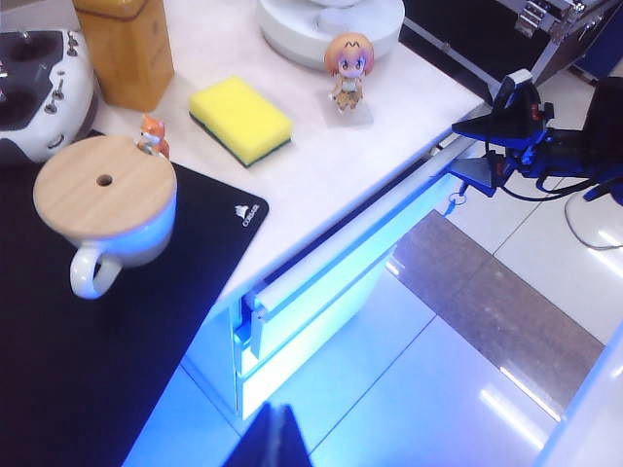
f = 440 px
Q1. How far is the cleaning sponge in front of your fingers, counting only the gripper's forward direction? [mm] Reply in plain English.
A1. Depth-wise, along the approach, the cleaning sponge lies in front of the fingers by 418 mm.

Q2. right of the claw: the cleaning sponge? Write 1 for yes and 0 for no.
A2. 0

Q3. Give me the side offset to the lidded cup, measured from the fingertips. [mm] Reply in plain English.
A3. Centering the tool tip on the lidded cup calls for a sideways translation of 158 mm to the left.

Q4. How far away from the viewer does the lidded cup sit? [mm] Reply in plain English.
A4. The camera is separated from the lidded cup by 342 mm.

